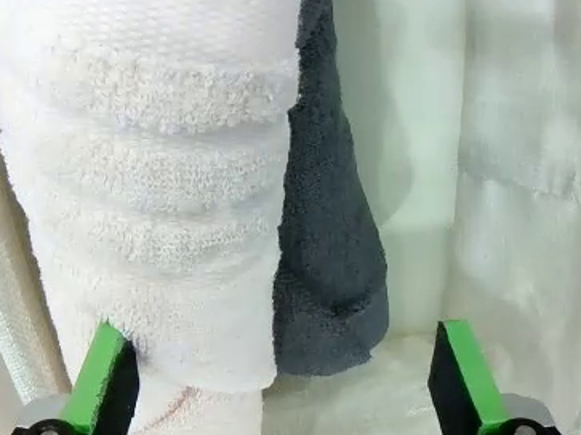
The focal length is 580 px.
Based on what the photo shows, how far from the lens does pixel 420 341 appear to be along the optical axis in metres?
0.323

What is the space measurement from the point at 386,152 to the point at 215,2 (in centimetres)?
19.2

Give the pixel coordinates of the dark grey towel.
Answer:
(319,186)

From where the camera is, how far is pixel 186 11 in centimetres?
9.8

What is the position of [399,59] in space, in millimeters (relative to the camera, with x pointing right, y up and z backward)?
(51, 74, -264)

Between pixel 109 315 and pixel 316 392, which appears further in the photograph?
pixel 316 392

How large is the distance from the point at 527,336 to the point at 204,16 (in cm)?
22.0

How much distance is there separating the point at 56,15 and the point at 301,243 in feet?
0.424

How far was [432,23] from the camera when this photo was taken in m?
0.258

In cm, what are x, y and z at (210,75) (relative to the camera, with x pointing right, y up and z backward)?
(-1.5, 2.7, -10.8)

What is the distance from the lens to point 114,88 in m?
0.100

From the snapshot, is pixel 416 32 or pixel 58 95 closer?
pixel 58 95

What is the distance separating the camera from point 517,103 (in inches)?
9.54

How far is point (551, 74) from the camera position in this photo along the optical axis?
0.217 meters

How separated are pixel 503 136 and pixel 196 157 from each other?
0.186 meters

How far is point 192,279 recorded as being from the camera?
0.422 feet

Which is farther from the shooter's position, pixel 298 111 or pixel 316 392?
pixel 316 392

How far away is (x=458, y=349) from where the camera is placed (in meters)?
0.126
